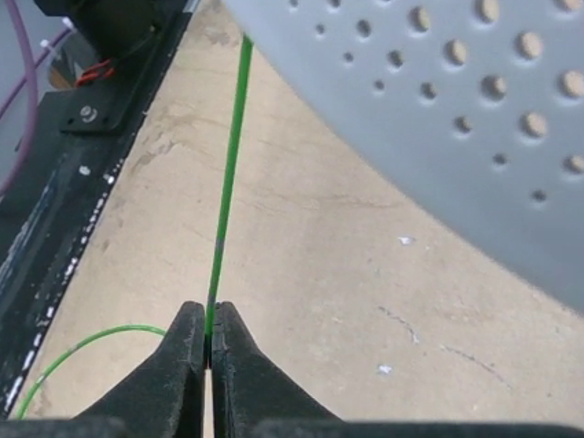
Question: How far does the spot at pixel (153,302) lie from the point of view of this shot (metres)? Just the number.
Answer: 0.368

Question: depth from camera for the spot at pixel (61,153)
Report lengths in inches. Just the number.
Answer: 18.8

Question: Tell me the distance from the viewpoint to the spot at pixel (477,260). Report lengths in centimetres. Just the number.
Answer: 30.8

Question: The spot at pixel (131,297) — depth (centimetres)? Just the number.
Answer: 37.7

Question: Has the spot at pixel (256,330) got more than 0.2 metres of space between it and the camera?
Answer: Yes.

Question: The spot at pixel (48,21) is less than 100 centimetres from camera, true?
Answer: Yes.

